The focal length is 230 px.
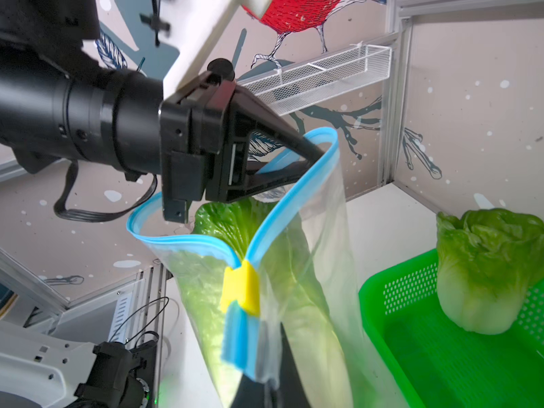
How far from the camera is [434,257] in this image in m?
0.40

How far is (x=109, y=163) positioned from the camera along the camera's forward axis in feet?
0.46

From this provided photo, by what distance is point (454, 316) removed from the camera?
37.9 centimetres

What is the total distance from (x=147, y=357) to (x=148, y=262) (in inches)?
10.01

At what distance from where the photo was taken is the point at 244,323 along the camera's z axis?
7.7 centimetres

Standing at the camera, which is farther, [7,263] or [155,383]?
[7,263]

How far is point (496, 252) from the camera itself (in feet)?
0.98

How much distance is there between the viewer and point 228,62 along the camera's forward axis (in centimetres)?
36.1

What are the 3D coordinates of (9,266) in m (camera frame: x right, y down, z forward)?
(-0.622, 0.137, 0.529)

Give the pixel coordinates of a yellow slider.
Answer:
(241, 290)

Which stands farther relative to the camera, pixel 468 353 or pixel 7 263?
pixel 7 263

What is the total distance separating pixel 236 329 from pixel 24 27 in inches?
6.17

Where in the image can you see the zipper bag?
[326,226]

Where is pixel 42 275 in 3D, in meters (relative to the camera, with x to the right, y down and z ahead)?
(-0.597, 0.172, 0.582)

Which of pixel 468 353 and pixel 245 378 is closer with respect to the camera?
pixel 245 378

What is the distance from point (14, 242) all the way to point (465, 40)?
1.05 meters

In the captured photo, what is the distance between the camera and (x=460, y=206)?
57.2 cm

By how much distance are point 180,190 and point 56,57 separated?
3.41 inches

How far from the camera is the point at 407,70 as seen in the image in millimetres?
575
